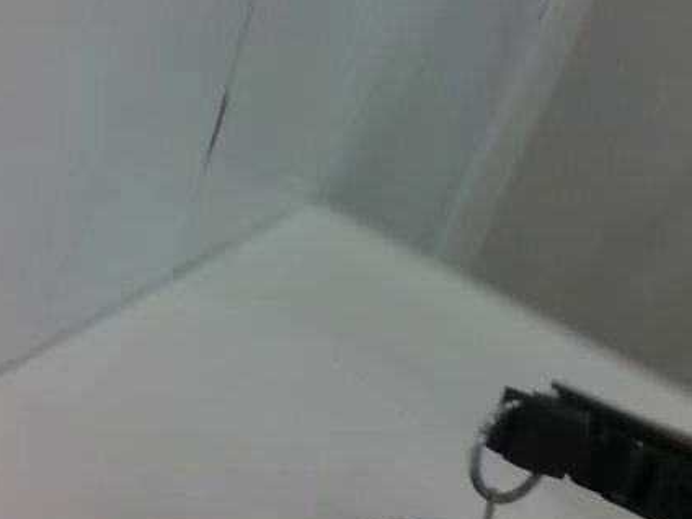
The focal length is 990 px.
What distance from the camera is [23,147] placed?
46.7 cm

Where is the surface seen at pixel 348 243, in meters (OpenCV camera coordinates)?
(0.002, -0.013, 0.806)

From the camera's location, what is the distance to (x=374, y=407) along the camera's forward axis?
25.30 inches

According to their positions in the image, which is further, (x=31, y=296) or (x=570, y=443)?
(x=31, y=296)

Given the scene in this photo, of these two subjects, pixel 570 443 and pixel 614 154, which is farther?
pixel 614 154

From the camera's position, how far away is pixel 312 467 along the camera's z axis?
579 millimetres

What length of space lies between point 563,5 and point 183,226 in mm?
744

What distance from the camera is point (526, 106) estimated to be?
1.34 metres

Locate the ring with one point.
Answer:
(503, 469)

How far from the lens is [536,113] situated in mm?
1414

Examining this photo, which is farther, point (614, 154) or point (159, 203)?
point (614, 154)

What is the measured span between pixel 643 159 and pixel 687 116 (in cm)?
8.3

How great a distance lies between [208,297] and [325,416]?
0.12 meters

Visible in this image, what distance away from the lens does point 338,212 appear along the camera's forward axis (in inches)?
33.18

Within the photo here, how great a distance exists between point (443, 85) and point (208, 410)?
514 millimetres

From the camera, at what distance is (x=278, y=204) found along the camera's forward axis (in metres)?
0.79

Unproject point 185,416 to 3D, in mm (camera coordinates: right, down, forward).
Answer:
(-93, 92, 578)

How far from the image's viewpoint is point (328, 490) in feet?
1.86
